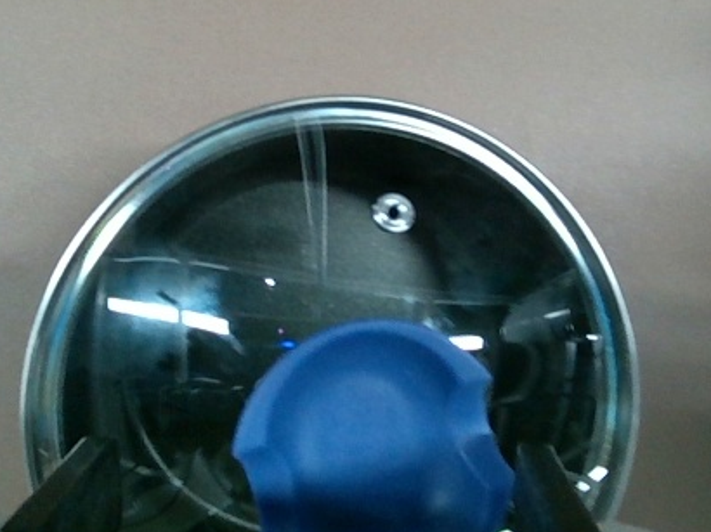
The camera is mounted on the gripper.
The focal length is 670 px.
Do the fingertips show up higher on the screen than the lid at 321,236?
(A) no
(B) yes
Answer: (A)
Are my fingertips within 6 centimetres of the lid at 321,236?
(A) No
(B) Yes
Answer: (A)
